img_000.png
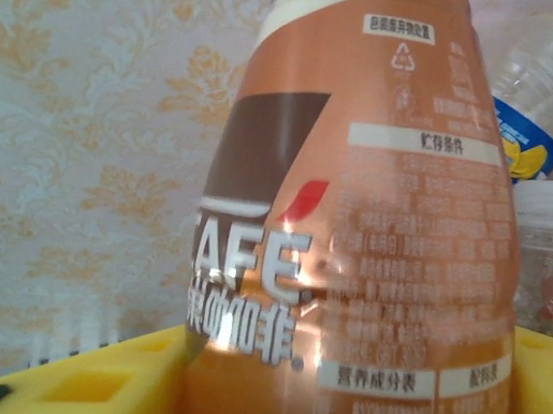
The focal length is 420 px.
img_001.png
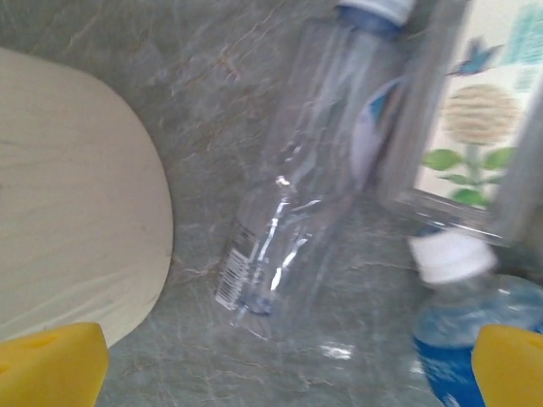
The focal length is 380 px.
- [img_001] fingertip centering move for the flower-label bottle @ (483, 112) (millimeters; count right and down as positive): [68, -41]
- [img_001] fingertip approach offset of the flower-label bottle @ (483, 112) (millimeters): 66
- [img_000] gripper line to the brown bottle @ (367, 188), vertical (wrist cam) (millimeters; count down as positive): -45
